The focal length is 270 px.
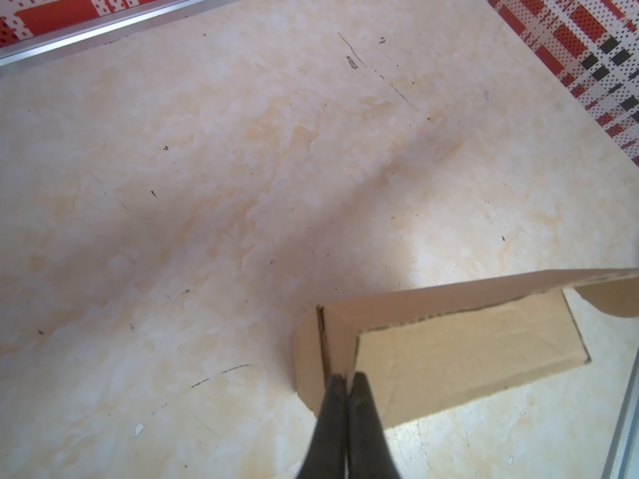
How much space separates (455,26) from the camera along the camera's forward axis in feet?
1.483

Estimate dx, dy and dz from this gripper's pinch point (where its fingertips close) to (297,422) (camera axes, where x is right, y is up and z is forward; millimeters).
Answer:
(-28, -101, 149)

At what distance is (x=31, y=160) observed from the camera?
0.266 meters

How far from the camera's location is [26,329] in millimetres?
231

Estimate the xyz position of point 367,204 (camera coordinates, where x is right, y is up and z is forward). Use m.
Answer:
(0.059, 0.039, 0.317)

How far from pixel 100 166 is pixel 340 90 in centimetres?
27.6

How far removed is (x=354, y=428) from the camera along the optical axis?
0.227 feet

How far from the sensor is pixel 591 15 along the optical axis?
0.442m

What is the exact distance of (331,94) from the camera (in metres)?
0.354

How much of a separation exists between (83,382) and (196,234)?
0.131 metres

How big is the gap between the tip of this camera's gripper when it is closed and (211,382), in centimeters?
18.8

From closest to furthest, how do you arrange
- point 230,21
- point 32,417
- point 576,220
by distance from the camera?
point 32,417
point 230,21
point 576,220

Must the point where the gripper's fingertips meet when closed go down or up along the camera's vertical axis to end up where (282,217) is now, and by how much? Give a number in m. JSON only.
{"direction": "up", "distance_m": 0.072}

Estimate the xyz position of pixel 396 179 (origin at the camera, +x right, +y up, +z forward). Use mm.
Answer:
(100, 72, 335)

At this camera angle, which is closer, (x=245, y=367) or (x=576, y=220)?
(x=245, y=367)

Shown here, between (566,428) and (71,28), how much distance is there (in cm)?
70.5

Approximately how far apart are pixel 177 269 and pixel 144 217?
0.056 meters

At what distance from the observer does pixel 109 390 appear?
228mm

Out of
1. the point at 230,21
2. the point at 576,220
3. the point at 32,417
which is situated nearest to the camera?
the point at 32,417

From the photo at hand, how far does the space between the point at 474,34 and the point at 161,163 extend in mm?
543

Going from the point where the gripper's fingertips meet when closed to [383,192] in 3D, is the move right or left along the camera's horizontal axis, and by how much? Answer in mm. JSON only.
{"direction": "right", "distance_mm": 72}

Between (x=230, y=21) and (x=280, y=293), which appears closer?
(x=280, y=293)

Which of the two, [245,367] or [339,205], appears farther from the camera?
[339,205]

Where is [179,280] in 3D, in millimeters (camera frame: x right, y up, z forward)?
(-124, -34, 259)

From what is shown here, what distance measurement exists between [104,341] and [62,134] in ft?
0.605

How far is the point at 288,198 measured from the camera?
301mm

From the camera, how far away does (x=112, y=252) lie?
25.6 cm
